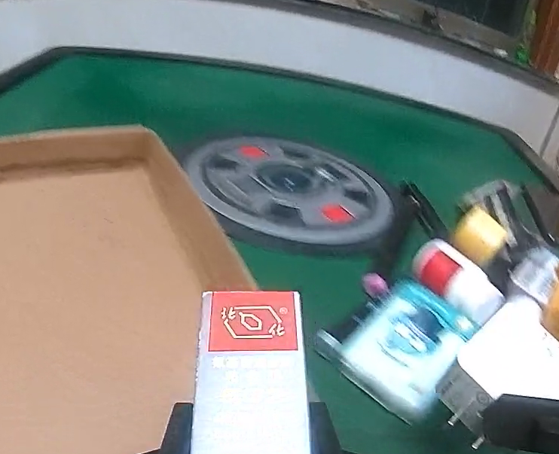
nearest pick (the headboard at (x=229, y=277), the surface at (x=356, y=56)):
no headboard in view
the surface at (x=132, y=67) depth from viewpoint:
747 mm
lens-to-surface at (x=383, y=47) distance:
1376 mm
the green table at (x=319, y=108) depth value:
715 mm
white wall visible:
yes
